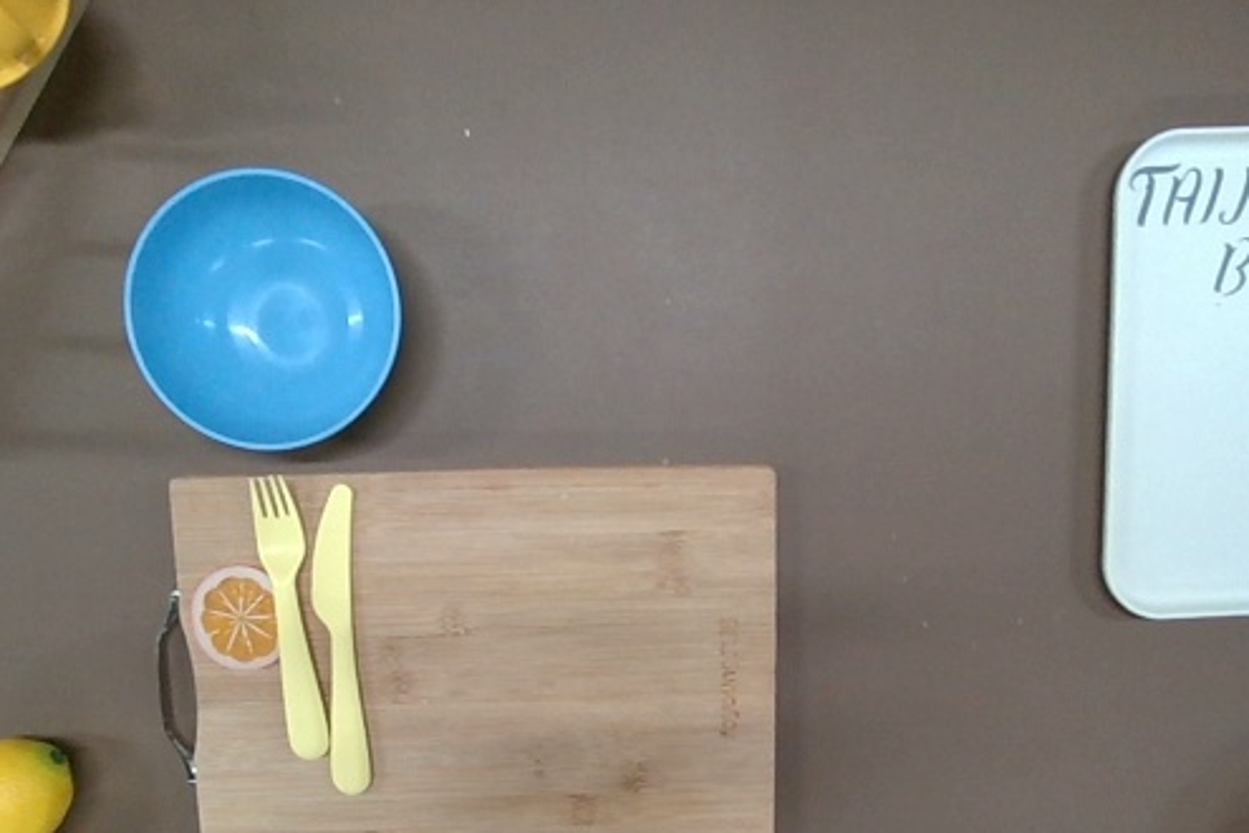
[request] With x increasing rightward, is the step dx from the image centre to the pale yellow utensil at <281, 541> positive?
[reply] no
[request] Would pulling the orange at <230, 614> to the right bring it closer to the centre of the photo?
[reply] yes
